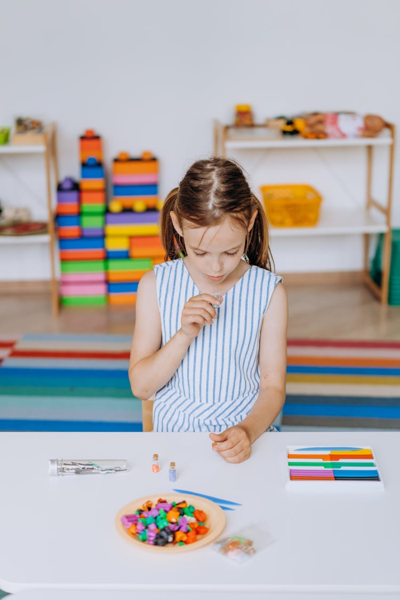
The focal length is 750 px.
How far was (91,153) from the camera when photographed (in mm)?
3504

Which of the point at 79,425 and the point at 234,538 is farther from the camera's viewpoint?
the point at 79,425

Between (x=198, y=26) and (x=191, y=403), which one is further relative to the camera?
(x=198, y=26)

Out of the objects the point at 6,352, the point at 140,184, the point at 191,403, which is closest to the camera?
the point at 191,403

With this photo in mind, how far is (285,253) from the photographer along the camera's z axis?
12.6 feet

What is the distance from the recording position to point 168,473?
1089mm

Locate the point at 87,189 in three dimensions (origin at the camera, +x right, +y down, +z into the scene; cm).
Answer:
(-52, -51, 347)

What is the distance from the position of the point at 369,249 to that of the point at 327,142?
0.76m

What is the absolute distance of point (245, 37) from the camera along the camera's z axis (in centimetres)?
352

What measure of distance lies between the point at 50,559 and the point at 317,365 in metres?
2.07

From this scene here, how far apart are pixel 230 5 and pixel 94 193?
107cm

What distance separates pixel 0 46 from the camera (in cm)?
346

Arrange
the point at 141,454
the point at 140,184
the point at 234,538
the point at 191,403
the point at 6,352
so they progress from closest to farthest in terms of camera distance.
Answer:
the point at 234,538, the point at 141,454, the point at 191,403, the point at 6,352, the point at 140,184

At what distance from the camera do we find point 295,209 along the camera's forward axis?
134 inches

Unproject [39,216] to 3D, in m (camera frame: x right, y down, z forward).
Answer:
(-0.79, -0.41, 3.68)

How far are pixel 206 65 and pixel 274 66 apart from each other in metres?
0.32

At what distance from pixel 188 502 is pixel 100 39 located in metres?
2.91

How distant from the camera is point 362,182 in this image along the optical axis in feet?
12.3

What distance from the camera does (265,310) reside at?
1.44 m

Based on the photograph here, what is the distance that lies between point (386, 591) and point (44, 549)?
407 mm

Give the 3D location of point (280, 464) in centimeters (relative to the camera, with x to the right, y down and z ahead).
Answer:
(12, 24, 112)

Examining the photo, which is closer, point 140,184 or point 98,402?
point 98,402

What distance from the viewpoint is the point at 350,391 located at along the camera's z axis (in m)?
2.65
